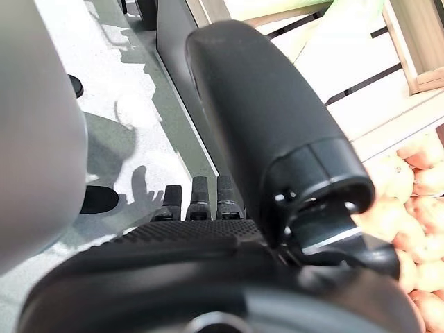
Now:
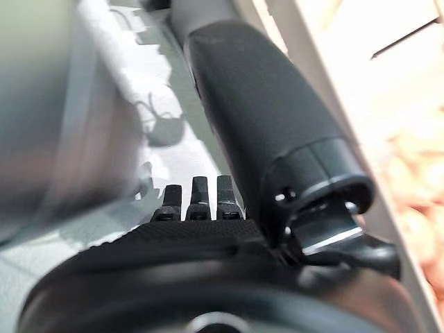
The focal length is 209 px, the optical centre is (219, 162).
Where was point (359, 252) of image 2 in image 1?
on the gripper
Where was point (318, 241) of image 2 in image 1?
on the gripper
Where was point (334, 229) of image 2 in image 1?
on the gripper
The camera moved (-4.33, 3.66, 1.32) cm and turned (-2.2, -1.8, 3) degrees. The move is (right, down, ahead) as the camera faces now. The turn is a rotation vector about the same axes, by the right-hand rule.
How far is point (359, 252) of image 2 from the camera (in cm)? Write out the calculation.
In image 1: it moves with the camera, so can't triangulate
Estimated depth ≈ 5.2 cm
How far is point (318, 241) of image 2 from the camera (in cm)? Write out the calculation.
In image 1: it moves with the camera, so can't triangulate
Estimated depth ≈ 5.3 cm
